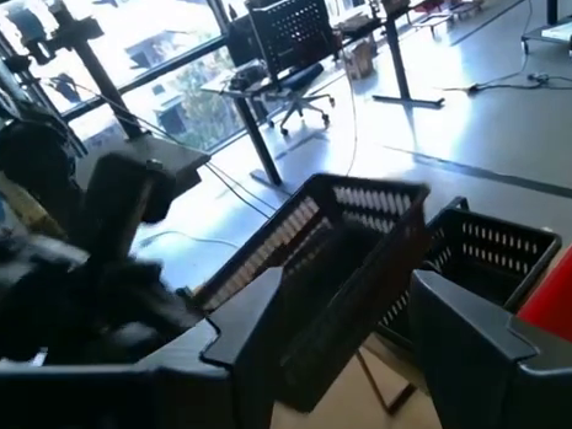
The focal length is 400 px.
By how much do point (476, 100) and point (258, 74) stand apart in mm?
1650

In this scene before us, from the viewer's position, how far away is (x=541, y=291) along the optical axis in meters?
0.276

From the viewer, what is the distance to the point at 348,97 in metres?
3.931

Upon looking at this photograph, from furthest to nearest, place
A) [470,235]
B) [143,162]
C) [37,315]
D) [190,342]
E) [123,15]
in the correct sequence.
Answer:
[123,15]
[470,235]
[143,162]
[37,315]
[190,342]

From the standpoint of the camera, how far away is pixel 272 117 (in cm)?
385.0

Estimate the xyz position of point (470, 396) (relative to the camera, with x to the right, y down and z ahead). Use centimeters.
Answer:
(3.4, 3.4, 7.1)

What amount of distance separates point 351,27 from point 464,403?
2.997 m

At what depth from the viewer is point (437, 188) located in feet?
7.343

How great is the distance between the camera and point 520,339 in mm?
64

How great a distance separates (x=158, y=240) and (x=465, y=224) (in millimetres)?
2784

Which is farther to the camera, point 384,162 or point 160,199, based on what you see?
point 384,162

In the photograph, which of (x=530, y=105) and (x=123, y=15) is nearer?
(x=530, y=105)

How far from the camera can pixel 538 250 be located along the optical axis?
377mm

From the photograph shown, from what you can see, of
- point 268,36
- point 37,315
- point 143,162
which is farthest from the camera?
point 268,36

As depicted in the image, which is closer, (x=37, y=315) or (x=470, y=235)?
(x=37, y=315)

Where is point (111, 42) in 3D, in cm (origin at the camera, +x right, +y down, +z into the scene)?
(-140.4, -139.0, 329.6)

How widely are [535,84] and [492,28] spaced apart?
1.668m

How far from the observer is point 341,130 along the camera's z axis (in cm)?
336.1

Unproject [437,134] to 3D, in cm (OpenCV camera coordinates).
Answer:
(106.9, -56.3, 274.8)

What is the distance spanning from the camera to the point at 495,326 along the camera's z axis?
6.9cm

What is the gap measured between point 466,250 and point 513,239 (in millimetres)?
61

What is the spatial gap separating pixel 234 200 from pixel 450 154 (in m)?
1.575

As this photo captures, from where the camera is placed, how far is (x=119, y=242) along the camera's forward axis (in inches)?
9.51
